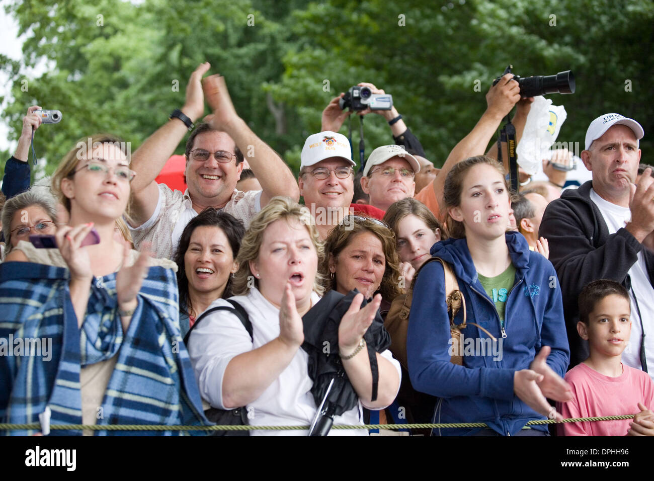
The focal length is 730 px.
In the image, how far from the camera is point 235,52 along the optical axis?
19.9 m

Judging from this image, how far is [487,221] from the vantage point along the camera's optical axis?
356 cm

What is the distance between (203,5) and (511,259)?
14.3 m

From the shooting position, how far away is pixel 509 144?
4.69m

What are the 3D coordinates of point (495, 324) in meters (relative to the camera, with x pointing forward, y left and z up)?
(3.39, -0.78, -0.39)

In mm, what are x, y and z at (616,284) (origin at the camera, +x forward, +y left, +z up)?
(3834, -1517, -228)

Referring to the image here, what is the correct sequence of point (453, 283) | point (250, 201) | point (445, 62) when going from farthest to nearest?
point (445, 62) → point (250, 201) → point (453, 283)

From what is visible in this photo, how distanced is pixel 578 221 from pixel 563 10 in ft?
31.5

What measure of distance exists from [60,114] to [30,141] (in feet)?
0.94

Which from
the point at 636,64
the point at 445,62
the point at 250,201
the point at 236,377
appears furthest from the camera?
the point at 445,62

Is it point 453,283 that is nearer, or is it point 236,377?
point 236,377

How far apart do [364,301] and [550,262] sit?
0.97 meters

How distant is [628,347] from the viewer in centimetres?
398

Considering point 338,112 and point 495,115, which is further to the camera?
point 338,112

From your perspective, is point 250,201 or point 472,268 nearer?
point 472,268

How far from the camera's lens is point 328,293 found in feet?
10.6

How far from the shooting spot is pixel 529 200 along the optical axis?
5324 mm

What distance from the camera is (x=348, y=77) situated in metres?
15.4

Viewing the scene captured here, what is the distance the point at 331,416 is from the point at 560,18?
452 inches

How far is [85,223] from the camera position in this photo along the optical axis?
3.08 m

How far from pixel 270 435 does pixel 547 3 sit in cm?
1184

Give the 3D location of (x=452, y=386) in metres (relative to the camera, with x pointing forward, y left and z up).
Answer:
(3.21, -0.55, -0.64)

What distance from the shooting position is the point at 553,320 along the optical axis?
3518mm
